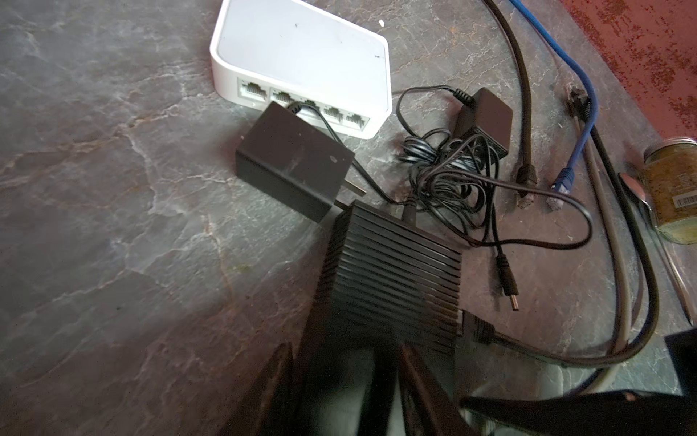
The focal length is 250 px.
1. If your eyes travel down the frame, which of the white switch or the black power adapter is the final one they meet?
A: the white switch B: the black power adapter
B
2. If the image is read out row by row starting from the top, is the white switch reached before the black power adapter?
A: yes B: no
A
